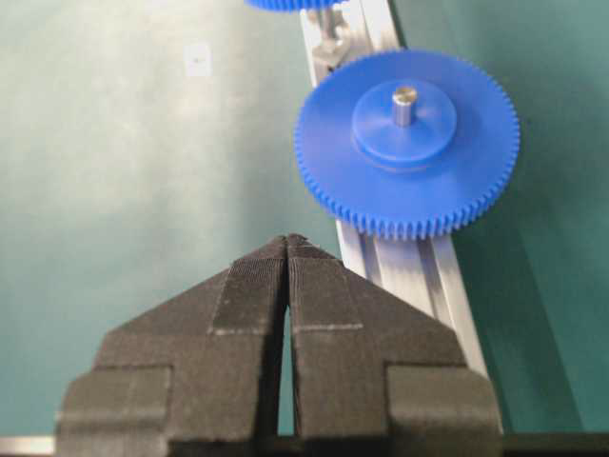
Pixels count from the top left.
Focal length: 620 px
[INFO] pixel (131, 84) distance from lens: 451 millimetres
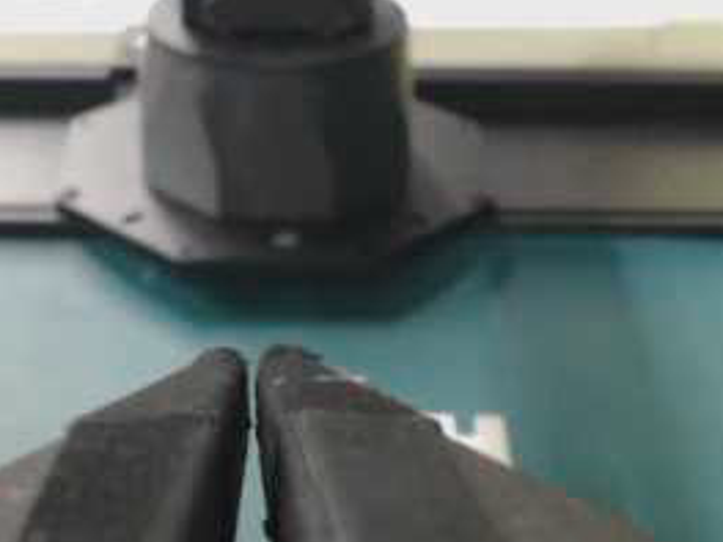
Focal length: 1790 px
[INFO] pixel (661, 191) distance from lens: 812 millimetres
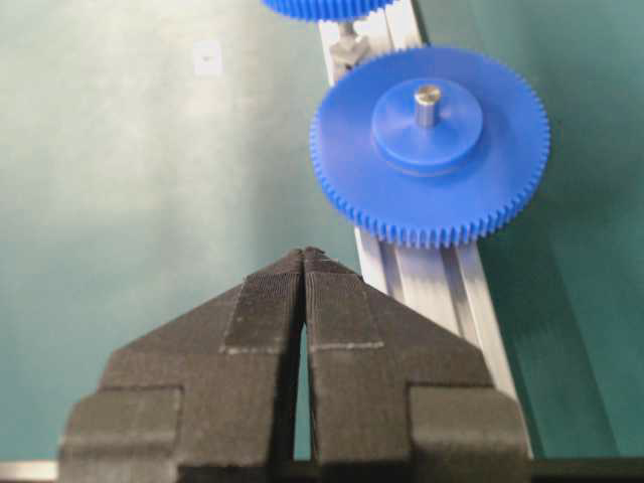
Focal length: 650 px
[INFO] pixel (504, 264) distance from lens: 349 millimetres
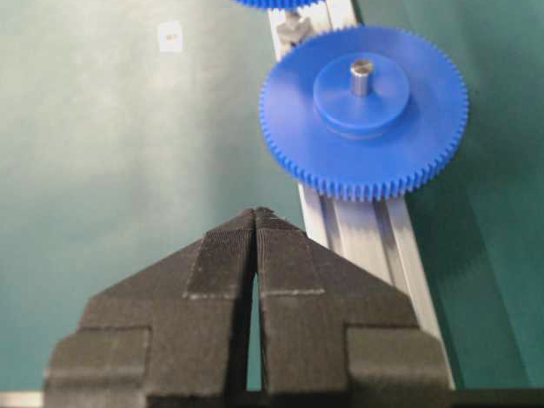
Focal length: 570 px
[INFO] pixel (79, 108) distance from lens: 426 millimetres
